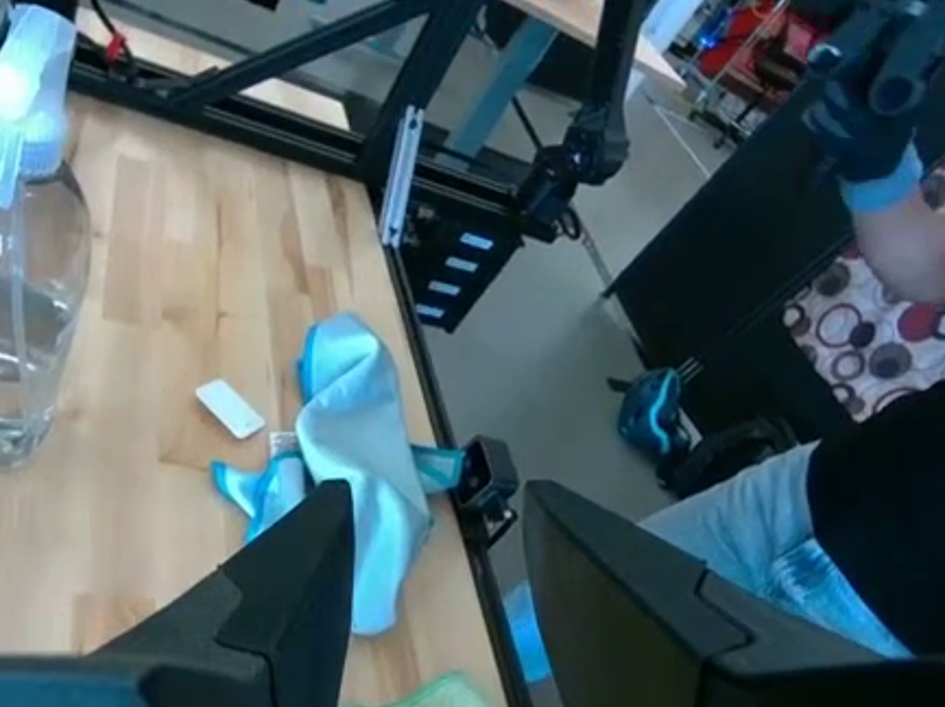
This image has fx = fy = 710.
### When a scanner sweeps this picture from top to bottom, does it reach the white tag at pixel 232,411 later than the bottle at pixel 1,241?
yes

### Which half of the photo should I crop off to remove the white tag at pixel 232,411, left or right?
left

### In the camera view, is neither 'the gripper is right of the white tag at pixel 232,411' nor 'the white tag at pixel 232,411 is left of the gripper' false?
yes

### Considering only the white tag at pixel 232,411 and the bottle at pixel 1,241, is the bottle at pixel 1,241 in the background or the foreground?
the foreground

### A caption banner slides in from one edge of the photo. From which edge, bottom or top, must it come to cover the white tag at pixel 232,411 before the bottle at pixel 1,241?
bottom

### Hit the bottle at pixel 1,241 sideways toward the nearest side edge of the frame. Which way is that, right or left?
left

